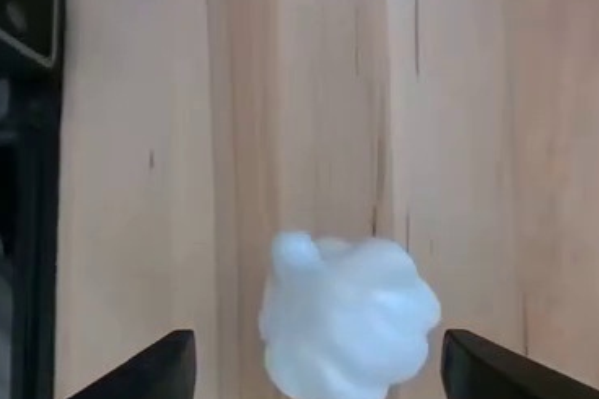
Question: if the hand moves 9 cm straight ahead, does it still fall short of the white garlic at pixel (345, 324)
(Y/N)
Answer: N

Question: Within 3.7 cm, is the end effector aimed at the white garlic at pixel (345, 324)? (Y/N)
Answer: Y

